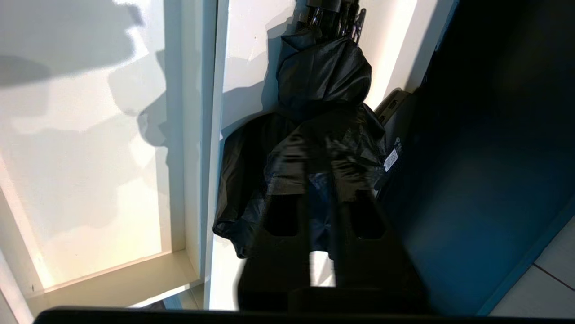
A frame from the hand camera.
(1) Is the spot at pixel column 4, row 173 farther from the camera than the spot at pixel column 88, row 214, or is it the other way around?
Solution: My answer is the spot at pixel column 88, row 214.
(2) Can you tell how far the wrinkly fabric located at column 323, row 81 is from the camera?
Solution: About 22.5 centimetres from the camera.
(3) How far from the camera would you say the spot at pixel column 25, row 17 is?
Solution: I'd estimate 23.0 centimetres.
(4) Say the depth of the spot at pixel column 428, row 222.
Solution: Approximately 53.8 centimetres.
